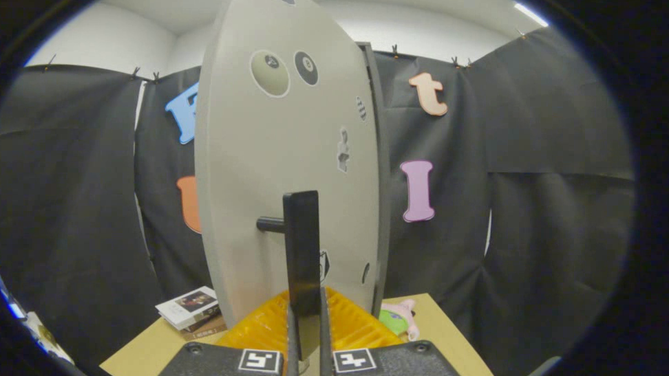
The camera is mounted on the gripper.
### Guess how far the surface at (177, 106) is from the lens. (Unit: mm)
884 mm.

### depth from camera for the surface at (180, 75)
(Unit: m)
0.885 m.

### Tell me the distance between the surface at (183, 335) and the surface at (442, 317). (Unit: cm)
98.1 cm.

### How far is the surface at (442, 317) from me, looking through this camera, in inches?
26.3 in.

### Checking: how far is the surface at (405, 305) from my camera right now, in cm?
75.6 cm.

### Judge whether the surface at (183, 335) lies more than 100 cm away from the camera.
No.

